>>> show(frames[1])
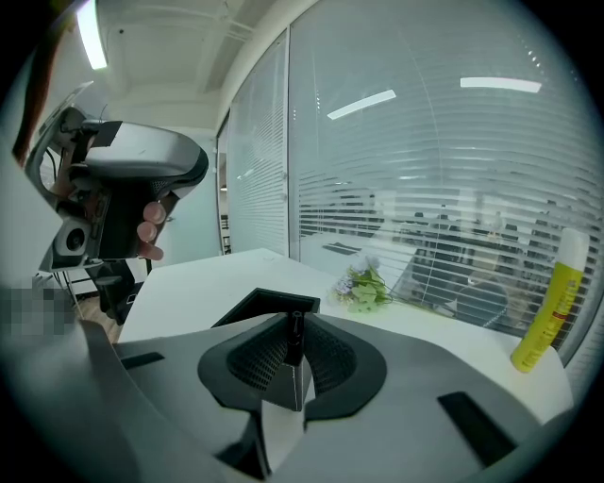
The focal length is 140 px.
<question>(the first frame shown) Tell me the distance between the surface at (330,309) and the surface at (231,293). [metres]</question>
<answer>0.275</answer>
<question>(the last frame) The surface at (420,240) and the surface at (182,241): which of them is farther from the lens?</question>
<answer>surface at (182,241)</answer>
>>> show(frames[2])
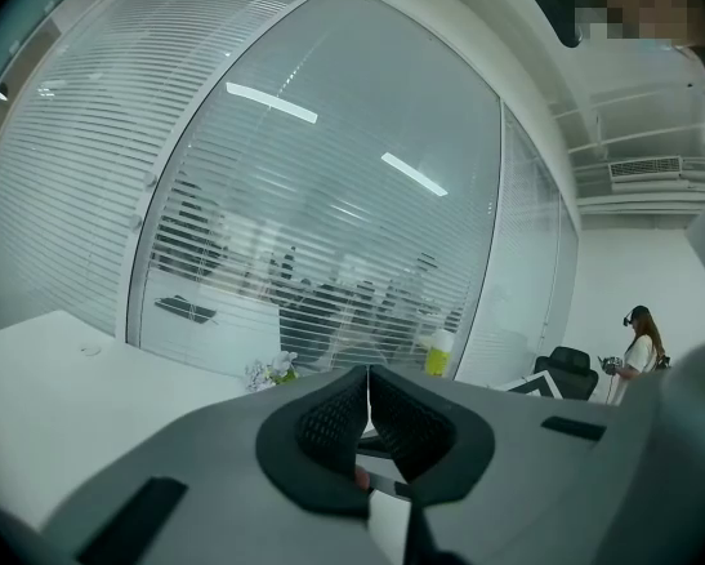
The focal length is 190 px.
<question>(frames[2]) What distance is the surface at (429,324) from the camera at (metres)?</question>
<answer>0.628</answer>
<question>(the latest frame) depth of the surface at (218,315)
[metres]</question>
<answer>0.401</answer>
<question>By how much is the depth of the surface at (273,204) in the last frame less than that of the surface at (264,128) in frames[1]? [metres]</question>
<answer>0.277</answer>
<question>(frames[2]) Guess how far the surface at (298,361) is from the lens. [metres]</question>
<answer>0.485</answer>
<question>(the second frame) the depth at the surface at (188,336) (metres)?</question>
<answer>0.377</answer>
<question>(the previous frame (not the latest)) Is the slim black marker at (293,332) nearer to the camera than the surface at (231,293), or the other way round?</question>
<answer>slim black marker at (293,332)</answer>
